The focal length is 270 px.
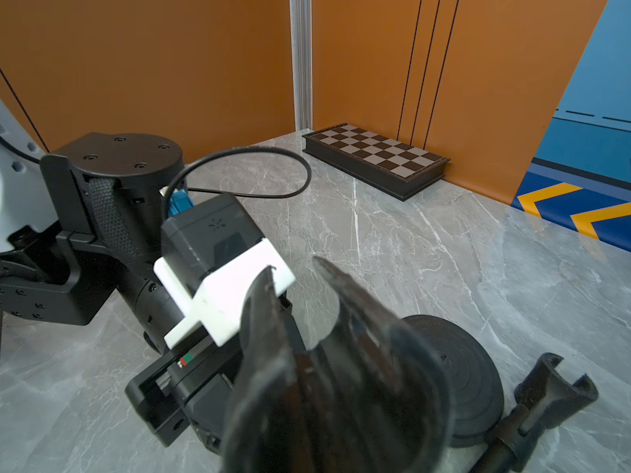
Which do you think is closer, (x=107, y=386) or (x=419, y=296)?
(x=107, y=386)

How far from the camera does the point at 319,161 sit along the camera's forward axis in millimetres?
642

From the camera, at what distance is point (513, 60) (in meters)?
0.434

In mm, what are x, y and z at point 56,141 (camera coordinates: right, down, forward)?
(-493, -169, 503)

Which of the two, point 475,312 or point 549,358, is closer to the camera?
point 549,358

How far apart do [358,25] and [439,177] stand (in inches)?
14.95

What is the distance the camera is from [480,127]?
0.509 metres

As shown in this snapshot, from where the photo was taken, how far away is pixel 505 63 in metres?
0.444

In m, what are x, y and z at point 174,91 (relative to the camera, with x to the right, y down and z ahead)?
(-0.318, -0.305, 0.592)

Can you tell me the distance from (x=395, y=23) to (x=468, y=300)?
0.539m

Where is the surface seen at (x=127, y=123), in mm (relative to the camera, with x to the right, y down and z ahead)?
(-401, -224, 563)

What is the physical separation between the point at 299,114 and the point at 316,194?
43.2 centimetres

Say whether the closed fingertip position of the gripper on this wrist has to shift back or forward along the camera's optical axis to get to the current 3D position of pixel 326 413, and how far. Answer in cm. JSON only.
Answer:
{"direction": "back", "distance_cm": 2.6}

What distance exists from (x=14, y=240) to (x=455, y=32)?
0.644m

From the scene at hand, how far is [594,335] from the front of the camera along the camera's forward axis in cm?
29.4

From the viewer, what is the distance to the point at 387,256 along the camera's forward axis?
38.9 cm

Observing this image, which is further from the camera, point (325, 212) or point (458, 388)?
point (325, 212)

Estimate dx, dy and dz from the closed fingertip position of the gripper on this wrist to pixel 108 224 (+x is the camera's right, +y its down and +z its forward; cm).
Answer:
(-12.0, -5.5, 5.7)

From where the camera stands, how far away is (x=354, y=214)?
47.1cm

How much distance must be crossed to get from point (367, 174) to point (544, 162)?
0.307 metres

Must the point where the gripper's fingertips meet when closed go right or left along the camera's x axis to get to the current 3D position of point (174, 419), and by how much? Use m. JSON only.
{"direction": "left", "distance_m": 0.074}

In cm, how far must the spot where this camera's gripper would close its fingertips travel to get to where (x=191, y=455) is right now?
19.5

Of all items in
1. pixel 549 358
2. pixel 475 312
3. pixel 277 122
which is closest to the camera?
pixel 549 358

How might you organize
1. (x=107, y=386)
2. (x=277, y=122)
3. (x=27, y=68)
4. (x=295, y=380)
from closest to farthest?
(x=295, y=380)
(x=107, y=386)
(x=27, y=68)
(x=277, y=122)

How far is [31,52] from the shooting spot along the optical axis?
1.432 feet

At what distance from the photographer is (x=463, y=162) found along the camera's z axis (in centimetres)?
55.9

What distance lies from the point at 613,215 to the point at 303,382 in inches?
23.59
